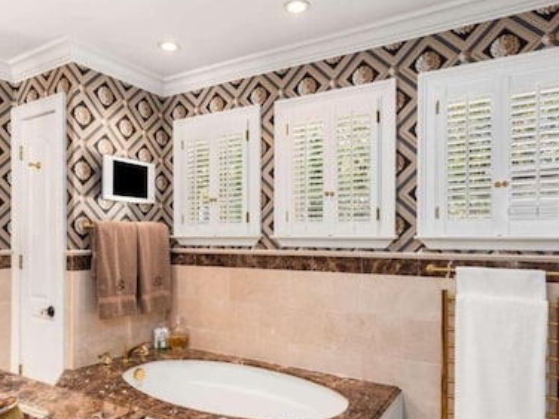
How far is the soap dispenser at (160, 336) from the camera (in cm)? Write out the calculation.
Endpoints: (161, 322), (161, 351)
True size ≈ 21.4 cm
Size in pixels = 351 - 322 = 29 px
Focal length ≈ 460 px
Distance = focal length · true size / size in pixels = 460 · 21.4 / 29 = 339.4 cm
